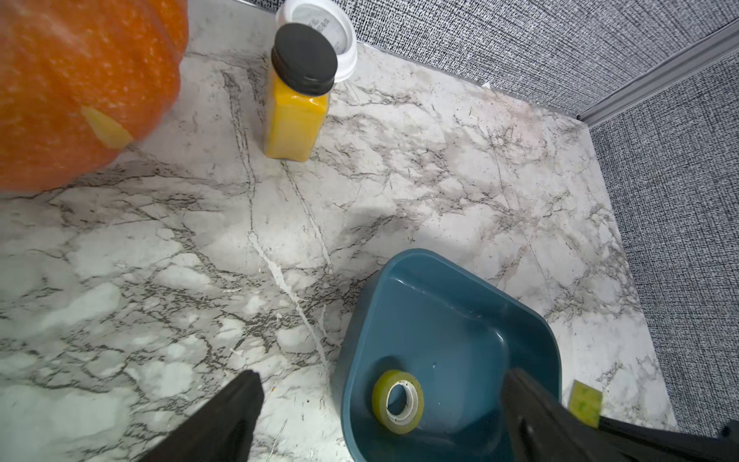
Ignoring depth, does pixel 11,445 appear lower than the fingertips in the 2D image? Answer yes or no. Yes.
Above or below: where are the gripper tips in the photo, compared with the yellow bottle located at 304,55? Below.
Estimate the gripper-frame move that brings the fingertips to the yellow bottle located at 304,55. 1.9 inches left; 4.3 inches up; 5.4 inches forward.
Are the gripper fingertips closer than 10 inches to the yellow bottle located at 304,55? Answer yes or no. Yes.
